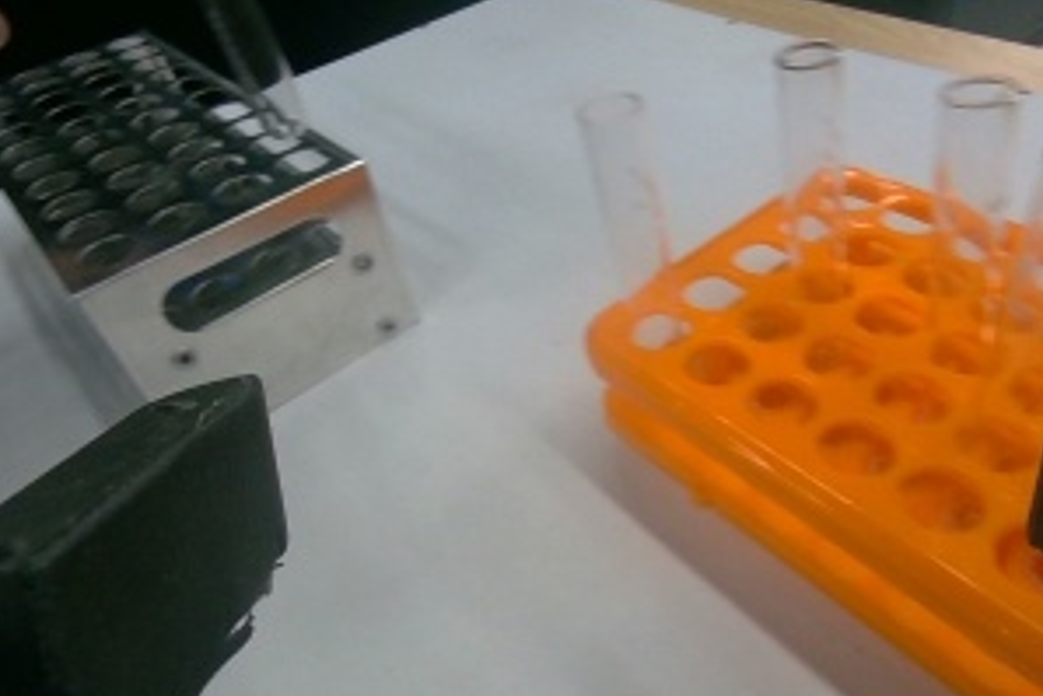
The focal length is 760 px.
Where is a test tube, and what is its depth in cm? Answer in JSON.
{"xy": [614, 113], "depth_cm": 17.5}
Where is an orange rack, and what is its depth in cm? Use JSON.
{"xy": [810, 393], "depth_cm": 19.4}
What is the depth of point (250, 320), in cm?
26.4
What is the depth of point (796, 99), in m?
0.181
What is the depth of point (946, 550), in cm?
15.7
